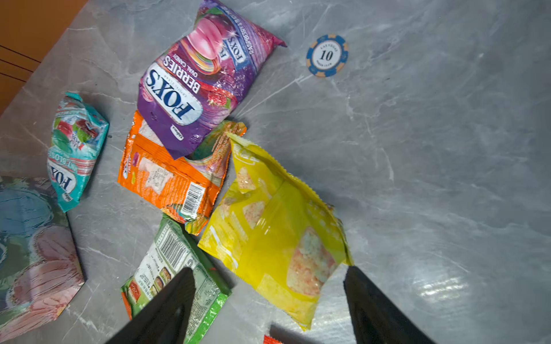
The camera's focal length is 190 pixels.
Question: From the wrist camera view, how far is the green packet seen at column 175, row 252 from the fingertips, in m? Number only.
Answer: 0.18

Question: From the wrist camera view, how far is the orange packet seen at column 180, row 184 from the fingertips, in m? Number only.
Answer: 0.15

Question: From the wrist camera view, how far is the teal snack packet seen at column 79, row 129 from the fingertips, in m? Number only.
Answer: 0.37

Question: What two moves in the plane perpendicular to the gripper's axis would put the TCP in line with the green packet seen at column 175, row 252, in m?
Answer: left: 0.11; down: 0.10

